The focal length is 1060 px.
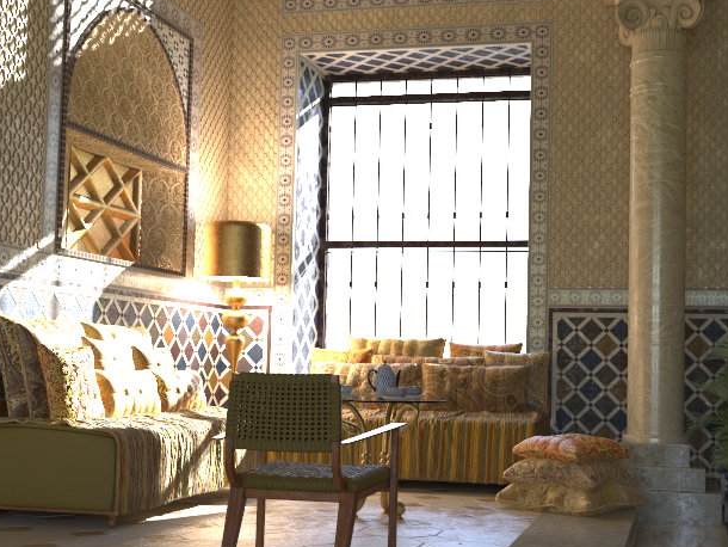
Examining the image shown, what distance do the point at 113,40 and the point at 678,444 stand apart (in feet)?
22.2

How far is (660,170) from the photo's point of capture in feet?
34.7

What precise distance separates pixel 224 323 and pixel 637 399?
457 cm

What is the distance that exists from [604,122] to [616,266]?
5.35ft

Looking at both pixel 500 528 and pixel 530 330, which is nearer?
pixel 500 528

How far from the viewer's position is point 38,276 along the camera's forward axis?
9.28m

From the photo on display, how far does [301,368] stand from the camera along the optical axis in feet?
42.4

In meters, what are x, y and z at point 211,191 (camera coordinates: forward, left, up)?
(12.54, 1.76, 0.95)

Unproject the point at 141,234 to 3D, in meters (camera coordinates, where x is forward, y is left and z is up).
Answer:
(11.47, 2.35, 0.41)

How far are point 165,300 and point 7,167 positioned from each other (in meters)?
2.91

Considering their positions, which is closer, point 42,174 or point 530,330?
point 42,174

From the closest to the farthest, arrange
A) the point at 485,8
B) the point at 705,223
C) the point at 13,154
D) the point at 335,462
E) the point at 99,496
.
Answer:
the point at 335,462 → the point at 99,496 → the point at 13,154 → the point at 705,223 → the point at 485,8

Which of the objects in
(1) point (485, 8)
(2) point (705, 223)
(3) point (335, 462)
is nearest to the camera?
(3) point (335, 462)

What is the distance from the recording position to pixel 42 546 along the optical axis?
23.7 ft

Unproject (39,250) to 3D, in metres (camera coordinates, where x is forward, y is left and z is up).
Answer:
(9.29, 2.76, 0.19)

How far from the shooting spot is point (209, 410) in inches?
412

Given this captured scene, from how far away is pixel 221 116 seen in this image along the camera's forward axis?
505 inches

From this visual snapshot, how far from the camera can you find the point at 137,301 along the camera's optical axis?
35.7 ft

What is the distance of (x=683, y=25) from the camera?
10.7 m

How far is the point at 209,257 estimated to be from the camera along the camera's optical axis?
11.8 metres

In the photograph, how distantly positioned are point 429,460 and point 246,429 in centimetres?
511

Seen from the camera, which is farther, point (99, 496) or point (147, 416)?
point (147, 416)

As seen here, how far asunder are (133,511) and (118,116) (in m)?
3.90
